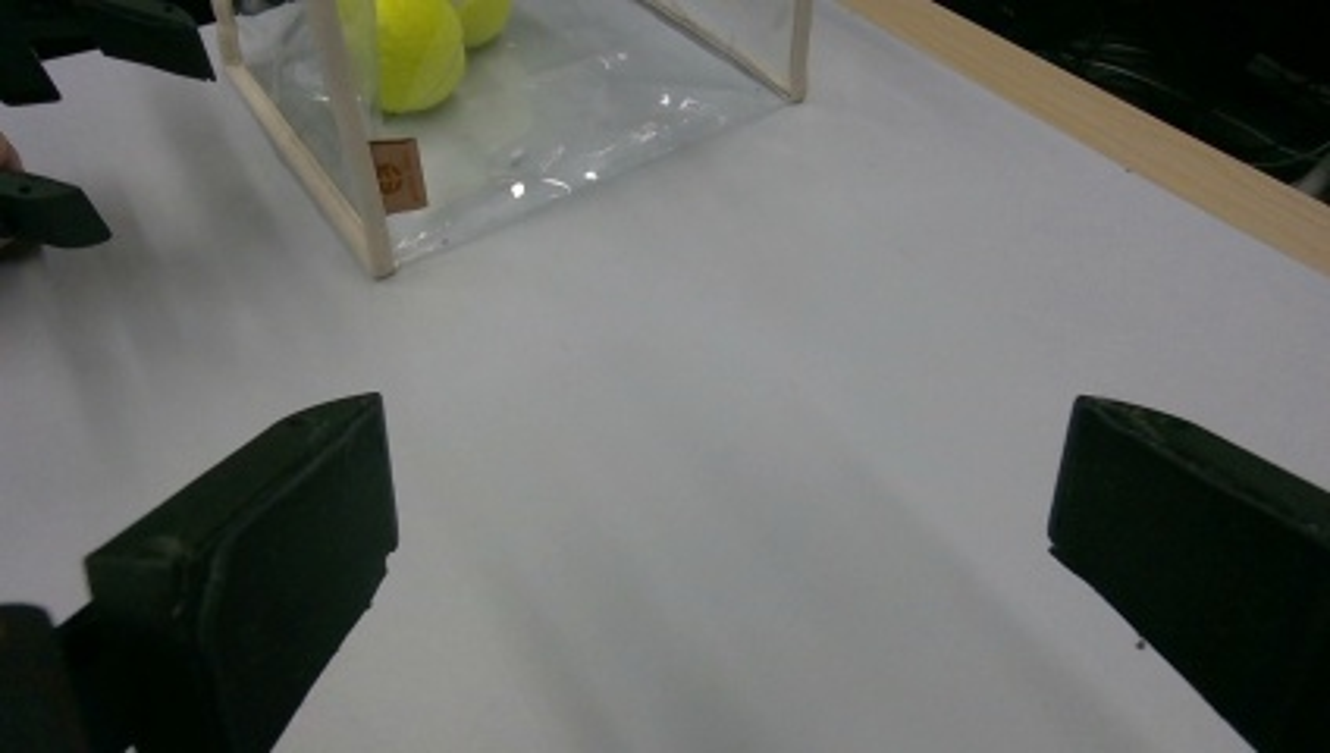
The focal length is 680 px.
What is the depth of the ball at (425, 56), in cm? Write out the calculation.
True size ~ 4.5 cm
Opposite edges: (376, 58), (467, 55)
Apparent size = sqrt((467 - 376)**2 + (58 - 55)**2) = 91 px
Depth = focal length * true size / apparent size = 680 * 4.5 / 91 = 33.6 cm
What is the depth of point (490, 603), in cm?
21.2
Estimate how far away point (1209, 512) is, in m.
0.069
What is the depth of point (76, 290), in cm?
28.6
